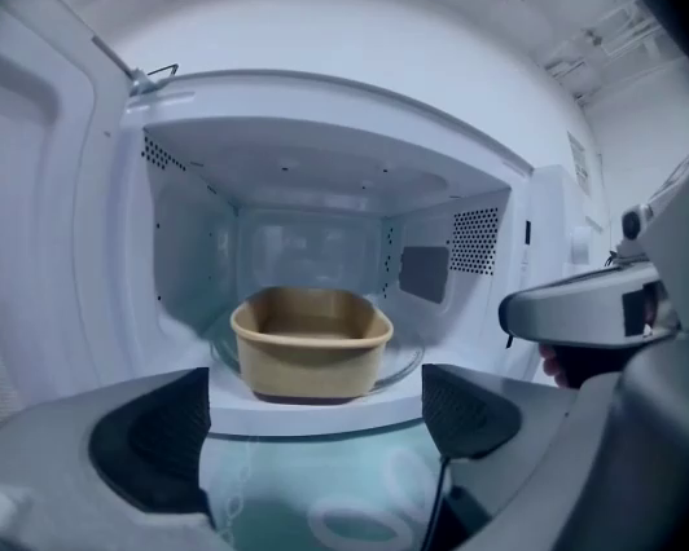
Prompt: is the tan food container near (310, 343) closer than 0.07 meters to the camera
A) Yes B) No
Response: B) No

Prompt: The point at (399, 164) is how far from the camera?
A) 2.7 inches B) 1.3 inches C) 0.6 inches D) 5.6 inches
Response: D) 5.6 inches

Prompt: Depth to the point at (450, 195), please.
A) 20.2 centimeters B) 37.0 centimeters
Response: A) 20.2 centimeters

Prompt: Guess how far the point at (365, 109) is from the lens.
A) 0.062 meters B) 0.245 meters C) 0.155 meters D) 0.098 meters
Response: D) 0.098 meters

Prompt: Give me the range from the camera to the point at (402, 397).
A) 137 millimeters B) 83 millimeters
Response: A) 137 millimeters

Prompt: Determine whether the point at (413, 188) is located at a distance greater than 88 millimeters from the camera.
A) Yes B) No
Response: A) Yes

